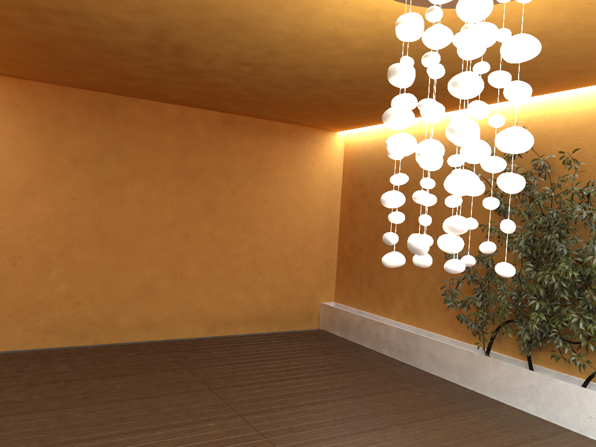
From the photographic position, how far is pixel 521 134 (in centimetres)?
218

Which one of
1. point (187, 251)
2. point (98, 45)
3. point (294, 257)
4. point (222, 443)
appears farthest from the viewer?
point (294, 257)

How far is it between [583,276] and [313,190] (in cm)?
404

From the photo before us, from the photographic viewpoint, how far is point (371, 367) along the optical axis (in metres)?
5.92

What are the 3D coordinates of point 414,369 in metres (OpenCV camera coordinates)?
(1.35, 1.68, 5.96)

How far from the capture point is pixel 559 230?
4.55 metres

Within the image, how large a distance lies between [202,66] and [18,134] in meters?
2.45

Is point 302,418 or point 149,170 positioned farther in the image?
point 149,170

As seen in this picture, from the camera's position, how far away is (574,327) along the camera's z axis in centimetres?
426

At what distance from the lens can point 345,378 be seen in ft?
18.0

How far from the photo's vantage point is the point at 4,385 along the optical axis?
4.65 metres

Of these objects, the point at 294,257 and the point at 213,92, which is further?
the point at 294,257

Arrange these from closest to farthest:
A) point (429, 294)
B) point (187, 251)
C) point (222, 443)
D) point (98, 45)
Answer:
point (222, 443)
point (98, 45)
point (429, 294)
point (187, 251)

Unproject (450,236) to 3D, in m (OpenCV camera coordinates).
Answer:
(0.74, 0.06, 2.50)

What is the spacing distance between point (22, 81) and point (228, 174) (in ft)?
8.56

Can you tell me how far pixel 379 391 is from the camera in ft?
16.8

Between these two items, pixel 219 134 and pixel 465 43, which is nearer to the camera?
pixel 465 43

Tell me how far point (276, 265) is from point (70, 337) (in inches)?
111

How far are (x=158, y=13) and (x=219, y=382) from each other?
3.39 m

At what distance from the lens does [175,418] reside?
4157mm

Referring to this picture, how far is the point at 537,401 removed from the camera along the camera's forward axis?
15.5 ft

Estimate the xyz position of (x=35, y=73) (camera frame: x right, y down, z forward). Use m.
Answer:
(-2.73, -1.56, 5.37)

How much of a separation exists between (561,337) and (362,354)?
2557 mm
